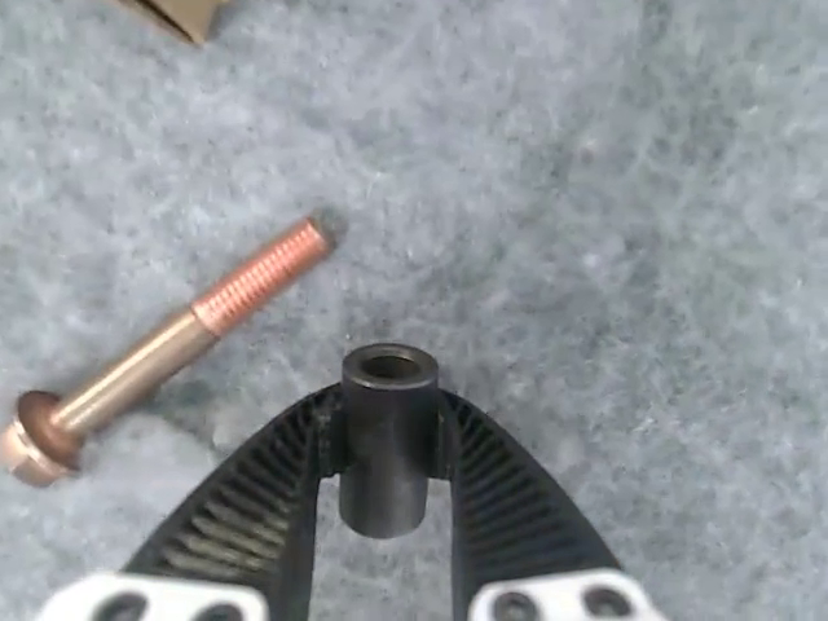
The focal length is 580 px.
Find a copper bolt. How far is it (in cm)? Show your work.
Position in the image: (42, 445)
Endpoints: (8, 468), (274, 239)
Span in the image = sqrt((274 - 8)^2 + (468 - 239)^2) = 351 px
Real span: about 6.6 cm
Depth = focal length * real span / span in the image = 580 * 6.6 / 351 = 10.9 cm
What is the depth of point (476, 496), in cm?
9.4
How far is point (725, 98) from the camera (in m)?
0.127
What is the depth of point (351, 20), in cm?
11.9
